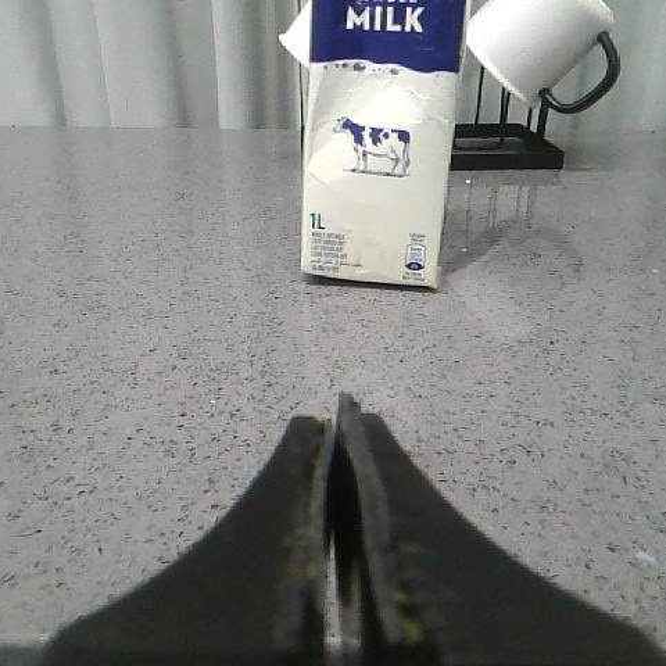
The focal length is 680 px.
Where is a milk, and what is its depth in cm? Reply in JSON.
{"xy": [385, 56], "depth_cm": 31.4}
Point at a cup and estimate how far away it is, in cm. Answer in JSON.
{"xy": [527, 42], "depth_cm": 51.9}
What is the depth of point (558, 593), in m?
0.067
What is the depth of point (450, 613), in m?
0.062
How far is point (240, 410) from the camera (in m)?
0.263
